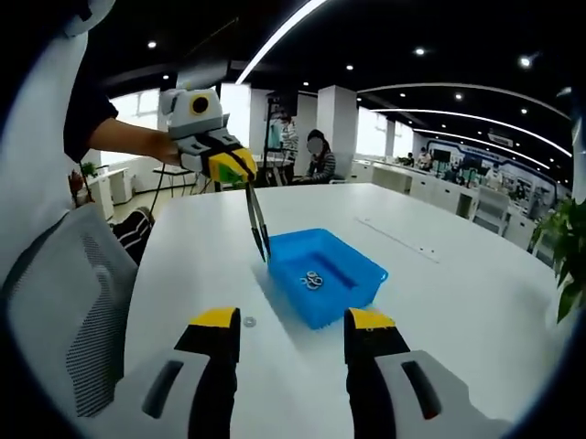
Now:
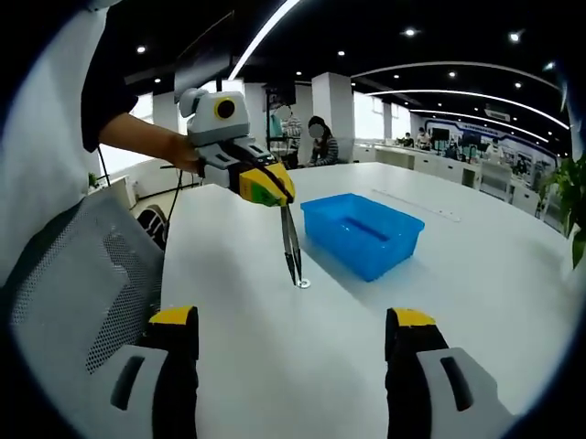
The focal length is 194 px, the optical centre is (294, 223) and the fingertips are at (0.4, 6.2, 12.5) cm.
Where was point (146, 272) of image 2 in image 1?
[118, 284]
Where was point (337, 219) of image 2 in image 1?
[303, 255]
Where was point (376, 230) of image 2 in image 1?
[341, 271]
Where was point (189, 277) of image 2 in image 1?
[157, 295]
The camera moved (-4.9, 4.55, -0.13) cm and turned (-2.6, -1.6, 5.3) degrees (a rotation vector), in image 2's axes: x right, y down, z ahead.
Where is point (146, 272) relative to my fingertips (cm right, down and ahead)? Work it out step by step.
Match in image 1: (118, 284)
Lens distortion: too large to triangulate
Depth by eye ≈ 23.7 cm
Right of the camera ≈ -23.8 cm
Down from the camera ≈ 7.8 cm
Offset = (right, down, depth) − fingertips = (-23.8, 7.8, 23.7) − (0.4, 6.2, 12.5) = (-24.2, 1.6, 11.2) cm
Between the fingers? no
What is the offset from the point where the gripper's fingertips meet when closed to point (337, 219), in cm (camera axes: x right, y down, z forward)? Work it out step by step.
Match in image 1: (303, 255)
Lens distortion: small
With the camera's turn undone = (303, 255) rotated by (2.6, 1.6, -5.3) degrees = (311, 245)
Parallax in x = 311 − 337 = -26 px
Pixels from centre = 311 − 294 = 17 px
Depth = (focal length × move right − pixels from centre × move ahead) / parallax = (194 × (-4.9) − 17 × (-0.13)) / (-26) = (-950.6 − (-2.21)) / (-26) = -948.39 / (-26) = 36.5 cm
Right of the camera ≈ 8.3 cm
Down from the camera ≈ -0.7 cm
Offset = (right, down, depth) − fingertips = (8.3, -0.7, 36.5) − (0.4, 6.2, 12.5) = (7.9, -6.9, 24.0) cm
Between the fingers? no
